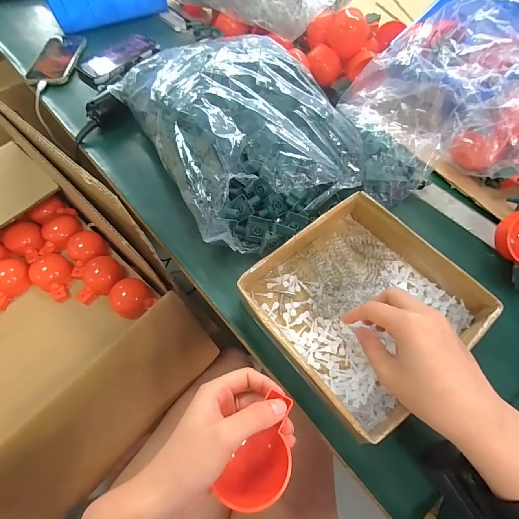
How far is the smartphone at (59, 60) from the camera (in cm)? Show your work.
Edges: (27, 81), (86, 39)
True size parallel to the image plane ≈ 13.8 cm
Size in the image = √((86 − 27)² + (81 − 39)²) = 72 px
Focal length ≈ 310 px
Distance = focal length × true size / size in the image = 310 × 13.8 / 72 = 59.4 cm
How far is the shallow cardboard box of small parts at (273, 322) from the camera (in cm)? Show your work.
Edges: (251, 266), (404, 419)
True size parallel to the image plane ≈ 22.8 cm
Size in the image = √((404 − 251)² + (419 − 266)²) = 216 px
Distance = focal length × true size / size in the image = 310 × 22.8 / 216 = 32.7 cm
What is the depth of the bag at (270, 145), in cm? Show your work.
Edges: (166, 48), (285, 241)
True size parallel to the image plane ≈ 30.8 cm
Size in the image = √((285 − 166)² + (241 − 48)²) = 227 px
Distance = focal length × true size / size in the image = 310 × 30.8 / 227 = 42.1 cm
